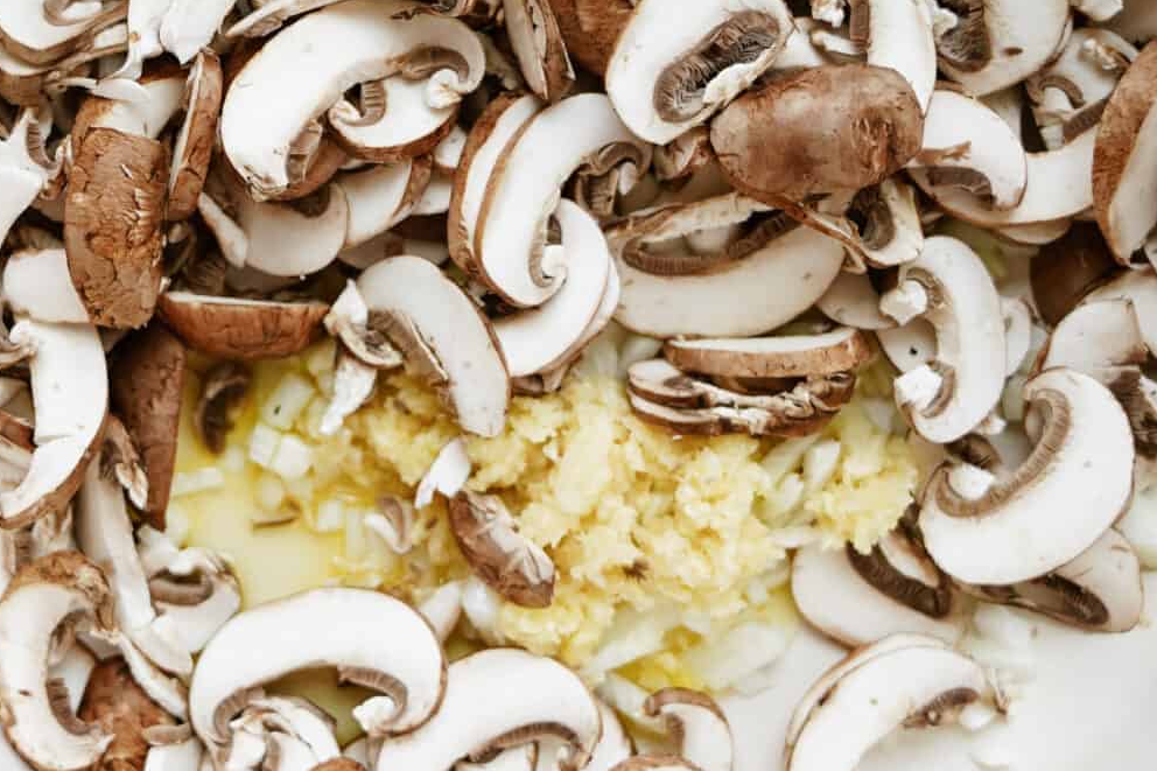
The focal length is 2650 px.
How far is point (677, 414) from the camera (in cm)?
45.0
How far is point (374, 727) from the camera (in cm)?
45.0
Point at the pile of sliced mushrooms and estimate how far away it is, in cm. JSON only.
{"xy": [518, 154], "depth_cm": 44.2}
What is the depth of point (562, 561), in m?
0.452
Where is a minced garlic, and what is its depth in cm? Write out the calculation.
Position in the image: (562, 493)
Opposite edges: (193, 482), (878, 535)
Size in pixels = √((878 - 193)² + (535 - 482)²) = 687 px
Actual size ≈ 11.9 cm
Distance from the camera = focal length × actual size / size in pixels = 2650 × 11.9 / 687 = 45.9 cm
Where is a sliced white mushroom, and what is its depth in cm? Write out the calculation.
Position in the image: (329, 643)
Opposite edges: (195, 673), (440, 646)
Size in pixels = √((440 - 195)² + (673 - 646)²) = 246 px
Actual size ≈ 4.2 cm
Distance from the camera = focal length × actual size / size in pixels = 2650 × 4.2 / 246 = 45.2 cm
